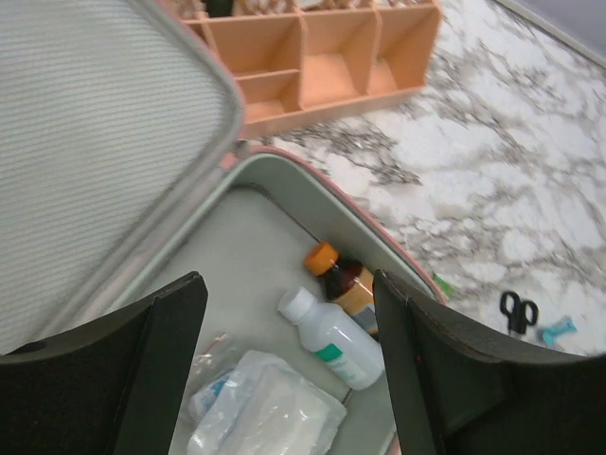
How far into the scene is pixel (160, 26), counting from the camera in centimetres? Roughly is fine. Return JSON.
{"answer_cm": 23}

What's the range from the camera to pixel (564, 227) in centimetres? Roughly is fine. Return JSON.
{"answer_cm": 54}

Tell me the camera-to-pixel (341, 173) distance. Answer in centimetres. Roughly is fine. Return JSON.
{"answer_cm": 39}

